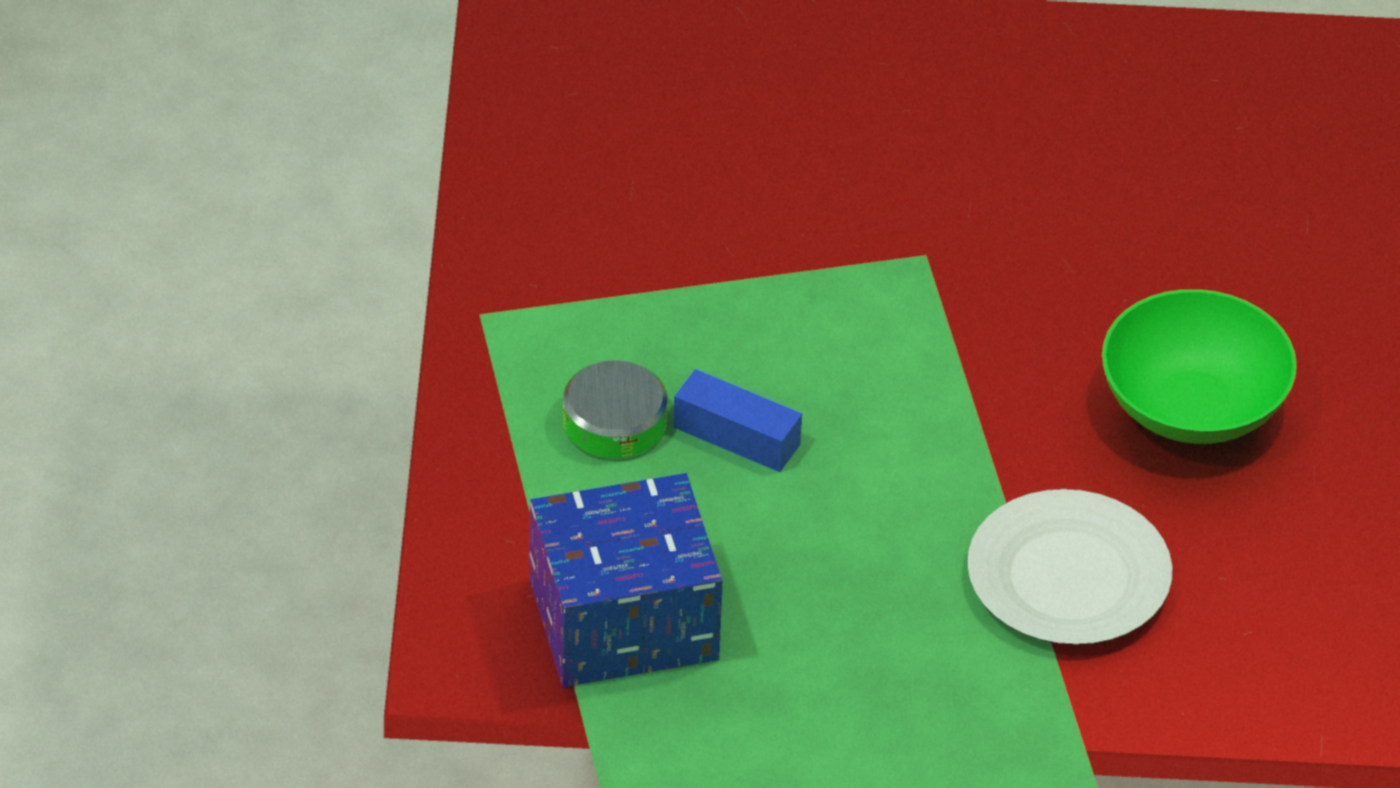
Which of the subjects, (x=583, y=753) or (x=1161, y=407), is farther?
(x=583, y=753)

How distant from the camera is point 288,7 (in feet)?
21.557

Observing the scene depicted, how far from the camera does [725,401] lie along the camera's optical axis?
5.152 m

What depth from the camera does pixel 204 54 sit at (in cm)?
652.0

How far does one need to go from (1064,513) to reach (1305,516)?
0.197 metres

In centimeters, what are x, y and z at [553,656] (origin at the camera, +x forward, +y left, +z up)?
(501.0, 11.6, -20.7)

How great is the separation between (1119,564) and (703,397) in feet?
1.199

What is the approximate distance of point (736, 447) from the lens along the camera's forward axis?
5158 millimetres

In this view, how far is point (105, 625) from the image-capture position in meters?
5.992

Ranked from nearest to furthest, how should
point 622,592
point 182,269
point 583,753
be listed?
point 622,592, point 583,753, point 182,269

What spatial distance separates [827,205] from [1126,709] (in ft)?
1.954

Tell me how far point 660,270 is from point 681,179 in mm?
109

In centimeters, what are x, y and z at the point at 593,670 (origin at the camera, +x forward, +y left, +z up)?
(498.3, 8.4, -21.7)

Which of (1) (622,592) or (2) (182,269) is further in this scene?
(2) (182,269)

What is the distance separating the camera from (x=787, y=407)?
5149 millimetres

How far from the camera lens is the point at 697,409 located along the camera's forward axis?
5.150 meters

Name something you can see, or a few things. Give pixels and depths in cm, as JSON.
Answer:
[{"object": "plate", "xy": [1069, 566], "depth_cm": 508.5}, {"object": "bowl", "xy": [1198, 365], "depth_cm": 523.9}]

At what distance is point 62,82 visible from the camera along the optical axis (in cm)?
648.7
